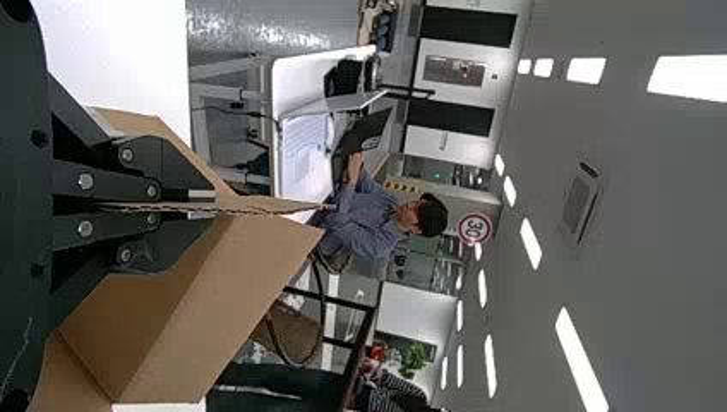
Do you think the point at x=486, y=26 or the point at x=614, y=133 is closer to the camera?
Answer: the point at x=614, y=133
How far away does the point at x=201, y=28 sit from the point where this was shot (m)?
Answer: 1.76 m
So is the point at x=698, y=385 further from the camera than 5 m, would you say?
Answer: no
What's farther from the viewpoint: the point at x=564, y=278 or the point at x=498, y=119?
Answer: the point at x=498, y=119
